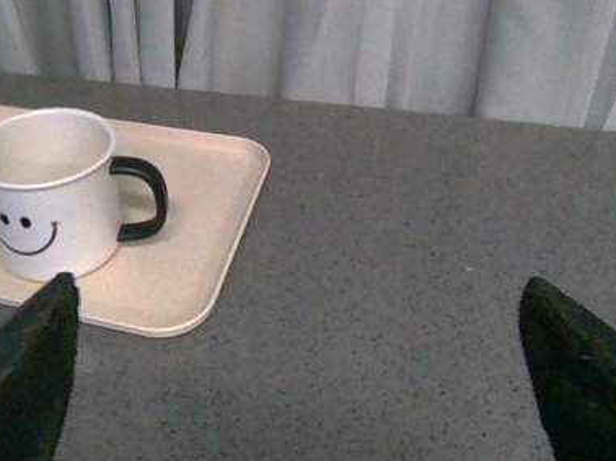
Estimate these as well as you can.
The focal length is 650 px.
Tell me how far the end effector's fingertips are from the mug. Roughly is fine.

roughly 41 cm

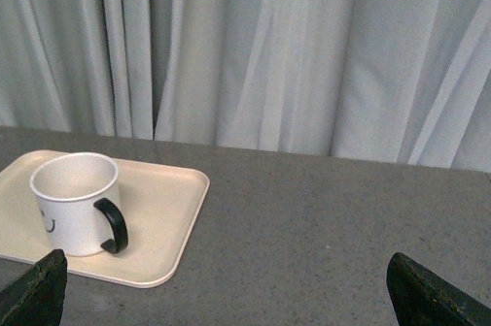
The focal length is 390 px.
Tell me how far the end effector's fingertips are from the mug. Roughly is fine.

roughly 41 cm

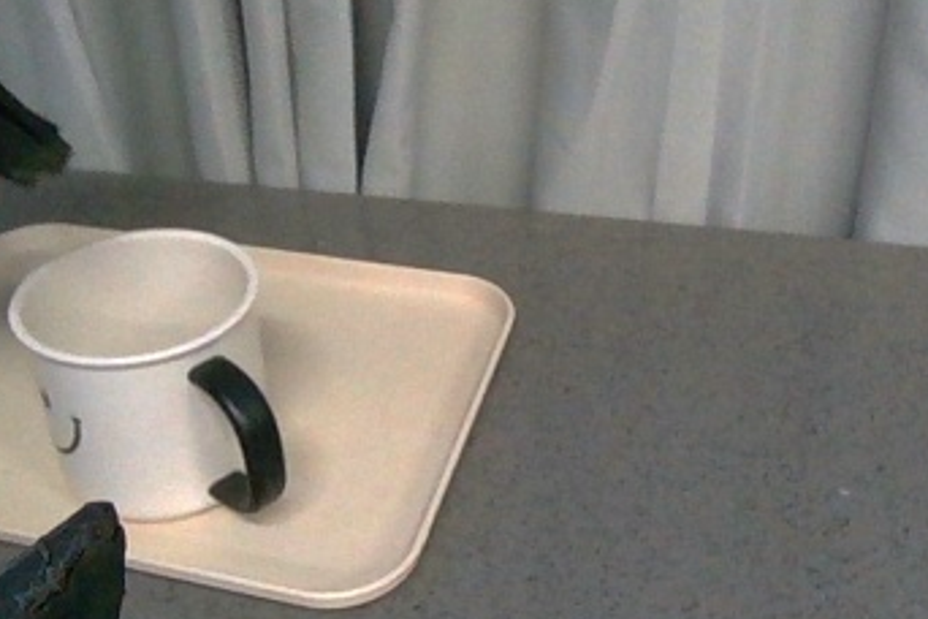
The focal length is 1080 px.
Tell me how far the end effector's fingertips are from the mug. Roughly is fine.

roughly 41 cm

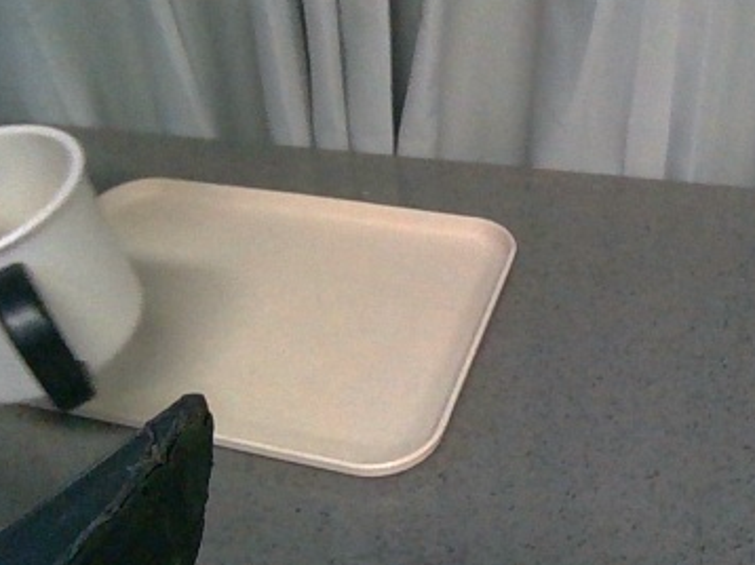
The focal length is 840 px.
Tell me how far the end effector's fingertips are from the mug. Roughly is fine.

roughly 31 cm

